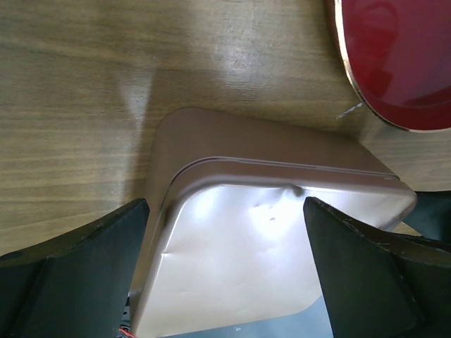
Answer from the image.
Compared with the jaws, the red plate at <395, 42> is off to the right.
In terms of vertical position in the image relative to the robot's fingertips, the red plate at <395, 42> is further up.
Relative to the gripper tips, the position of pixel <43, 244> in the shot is lower.
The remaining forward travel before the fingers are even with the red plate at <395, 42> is 10 centimetres.
